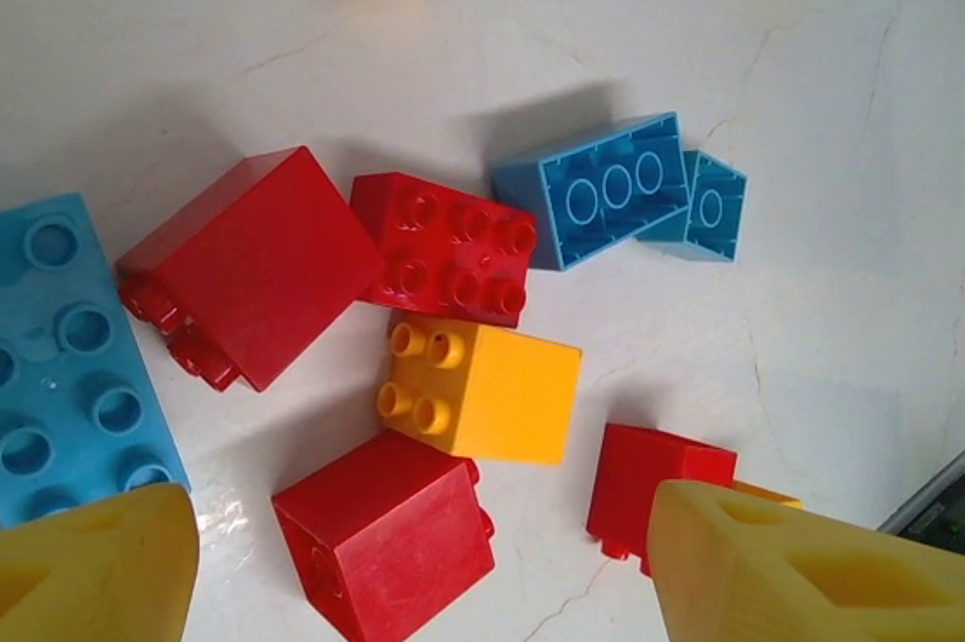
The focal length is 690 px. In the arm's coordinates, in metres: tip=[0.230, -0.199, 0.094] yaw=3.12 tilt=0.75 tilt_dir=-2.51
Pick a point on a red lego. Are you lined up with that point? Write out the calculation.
Red lego: pixel (245, 275)
Spot straight below the gripper: (216, 412)
Offset right in the picture ~ -0.005 m (measured parallel to the ground, though from here the point appears right of the landing spot)
Offset up in the picture ~ 0.032 m
Picture right, in the arm's axes = (cos(yaw), sin(yaw)) = (cos(3.12), sin(3.12)) = (-1.000, 0.022)
Picture up, in the arm's axes = (-sin(yaw), cos(yaw)) = (-0.022, -1.000)
Move = offset right * picture right + offset up * picture up = -0.005 * (-1.000, 0.022) + 0.032 * (-0.022, -1.000) = (0.004, -0.032) m
Target = tip + move = (0.230, -0.199) + (0.004, -0.032) = (0.234, -0.231) m
Distance to move = sqrt(0.004**2 + (-0.032)**2) = 0.032 m
Lined up (within 0.02 m)? 0.032 >= 0.02, so no
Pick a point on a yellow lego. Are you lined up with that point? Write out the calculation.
Yellow lego: pixel (481, 391)
Spot straight below the gripper: (216, 412)
Offset right in the picture ~ 0.053 m
Offset up in the picture ~ 0.003 m
Picture right, in the arm's axes = (cos(yaw), sin(yaw)) = (cos(3.12), sin(3.12)) = (-1.000, 0.022)
Picture up, in the arm's axes = (-sin(yaw), cos(yaw)) = (-0.022, -1.000)
Move = offset right * picture right + offset up * picture up = 0.053 * (-1.000, 0.022) + 0.003 * (-0.022, -1.000) = (-0.053, -0.002) m
Target = tip + move = (0.230, -0.199) + (-0.053, -0.002) = (0.177, -0.201) m
Distance to move = sqrt((-0.053)**2 + (-0.002)**2) = 0.053 m
Lined up (within 0.02 m)? 0.053 >= 0.02, so no
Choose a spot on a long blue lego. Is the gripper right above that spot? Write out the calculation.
Long blue lego: pixel (11, 301)
Spot straight below the gripper: (216, 412)
Offset right in the picture ~ -0.043 m
Offset up in the picture ~ 0.029 m
Picture right, in the arm's axes = (cos(yaw), sin(yaw)) = (cos(3.12), sin(3.12)) = (-1.000, 0.022)
Picture up, in the arm's axes = (-sin(yaw), cos(yaw)) = (-0.022, -1.000)
Move = offset right * picture right + offset up * picture up = -0.043 * (-1.000, 0.022) + 0.029 * (-0.022, -1.000) = (0.042, -0.030) m
Target = tip + move = (0.230, -0.199) + (0.042, -0.030) = (0.272, -0.229) m
Distance to move = sqrt(0.042**2 + (-0.030)**2) = 0.052 m
Lined up (within 0.02 m)? 0.052 >= 0.02, so no
